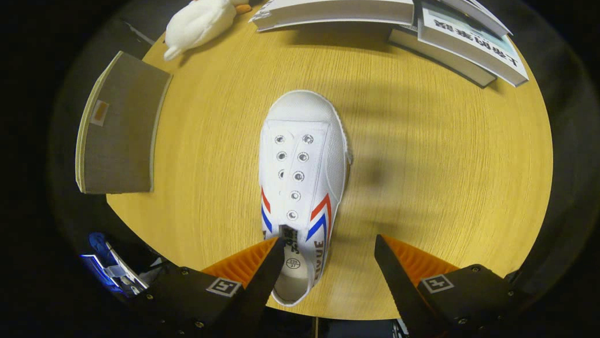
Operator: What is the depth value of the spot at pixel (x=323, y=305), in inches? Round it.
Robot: 9
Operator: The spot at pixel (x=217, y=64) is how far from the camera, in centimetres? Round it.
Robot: 26
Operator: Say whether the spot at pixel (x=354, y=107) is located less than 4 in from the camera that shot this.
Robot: No
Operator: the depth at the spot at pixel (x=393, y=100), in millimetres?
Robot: 193
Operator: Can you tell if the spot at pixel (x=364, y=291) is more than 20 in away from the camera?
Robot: No
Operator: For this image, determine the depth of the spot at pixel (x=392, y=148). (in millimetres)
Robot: 196
